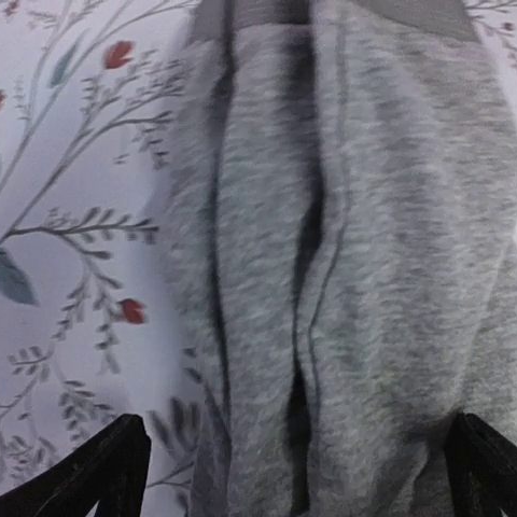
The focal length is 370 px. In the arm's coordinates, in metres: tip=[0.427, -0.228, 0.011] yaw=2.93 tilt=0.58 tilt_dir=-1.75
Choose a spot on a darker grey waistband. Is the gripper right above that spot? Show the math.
Darker grey waistband: pixel (217, 16)
Going straight down, the gripper lands at: (297, 439)
Offset right in the picture ≈ -0.030 m
Offset up in the picture ≈ 0.144 m
Picture right, in the arm's axes = (cos(yaw), sin(yaw)) = (cos(2.93), sin(2.93)) = (-0.978, 0.210)
Picture up, in the arm's axes = (-sin(yaw), cos(yaw)) = (-0.210, -0.978)
Move = offset right · picture right + offset up · picture up = -0.030 · (-0.978, 0.210) + 0.144 · (-0.210, -0.978) = (-0.001, -0.147) m
Goal = tip + move = (0.427, -0.228) + (-0.001, -0.147) = (0.426, -0.375) m
Length of the move = √((-0.001)² + (-0.147)²) = 0.147 m
Lined up (within 0.02 m)? 0.147 ≥ 0.02, so no
